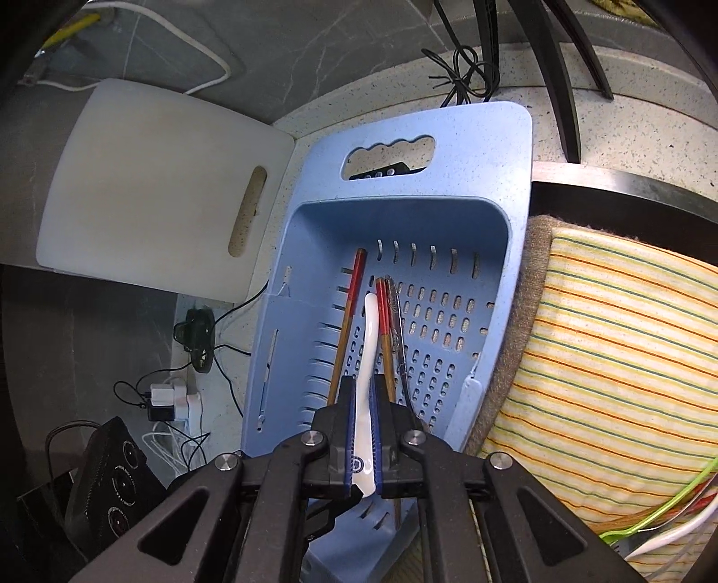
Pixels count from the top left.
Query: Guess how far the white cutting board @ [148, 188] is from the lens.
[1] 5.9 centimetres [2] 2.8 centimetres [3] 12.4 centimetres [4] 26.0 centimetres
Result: 4
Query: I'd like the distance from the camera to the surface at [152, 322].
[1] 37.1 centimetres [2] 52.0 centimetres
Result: 2
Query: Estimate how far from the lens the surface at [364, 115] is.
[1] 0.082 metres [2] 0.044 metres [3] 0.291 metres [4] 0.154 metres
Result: 3
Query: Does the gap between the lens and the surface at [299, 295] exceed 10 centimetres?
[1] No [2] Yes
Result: 2
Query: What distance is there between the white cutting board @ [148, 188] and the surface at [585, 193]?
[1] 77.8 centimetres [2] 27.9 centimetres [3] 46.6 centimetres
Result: 3
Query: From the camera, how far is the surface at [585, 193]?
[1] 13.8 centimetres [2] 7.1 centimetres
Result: 1
